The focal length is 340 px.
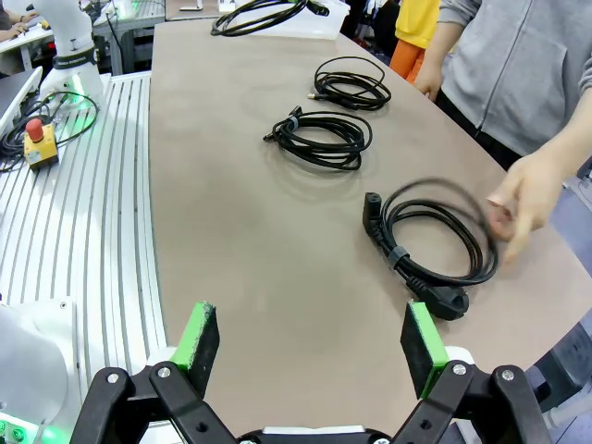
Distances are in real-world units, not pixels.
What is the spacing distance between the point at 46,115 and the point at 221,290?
0.780 meters

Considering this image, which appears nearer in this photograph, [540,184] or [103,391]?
[103,391]

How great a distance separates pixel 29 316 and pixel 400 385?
0.487 metres

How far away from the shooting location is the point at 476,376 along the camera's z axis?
0.090 metres

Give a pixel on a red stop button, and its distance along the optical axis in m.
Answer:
(35, 138), 0.531 m

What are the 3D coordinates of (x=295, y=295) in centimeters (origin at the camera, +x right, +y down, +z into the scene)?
(-0.2, 6.2, 31.2)

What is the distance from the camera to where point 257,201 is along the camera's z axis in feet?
1.278

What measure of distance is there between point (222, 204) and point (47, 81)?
77.6cm

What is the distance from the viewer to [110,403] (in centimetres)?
7.5

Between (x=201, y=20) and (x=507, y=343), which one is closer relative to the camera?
(x=507, y=343)

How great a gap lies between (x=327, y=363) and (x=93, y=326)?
1.090ft

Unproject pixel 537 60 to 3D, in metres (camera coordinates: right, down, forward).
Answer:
(0.484, -0.342, 0.486)

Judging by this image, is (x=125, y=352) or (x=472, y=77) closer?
(x=125, y=352)

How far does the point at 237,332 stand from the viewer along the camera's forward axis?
10.98 inches

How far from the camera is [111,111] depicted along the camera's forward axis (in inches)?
29.64

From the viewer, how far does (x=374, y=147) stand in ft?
1.664

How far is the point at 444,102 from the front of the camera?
0.738 metres

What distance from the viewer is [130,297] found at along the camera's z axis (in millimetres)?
433
